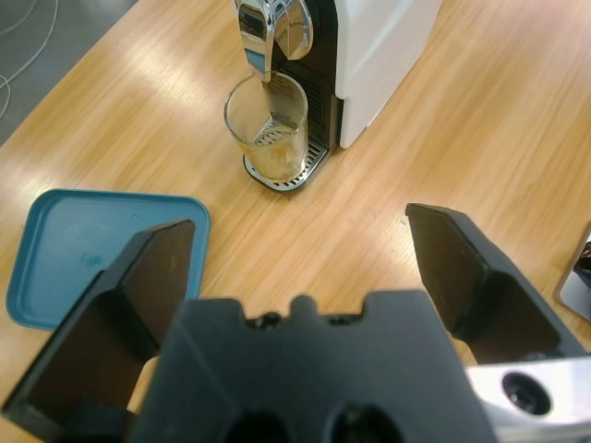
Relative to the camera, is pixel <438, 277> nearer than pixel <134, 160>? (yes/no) yes
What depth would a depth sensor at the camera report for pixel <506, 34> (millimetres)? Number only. 356
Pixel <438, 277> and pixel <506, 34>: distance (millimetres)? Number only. 448
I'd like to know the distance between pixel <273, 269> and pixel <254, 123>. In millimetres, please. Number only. 162
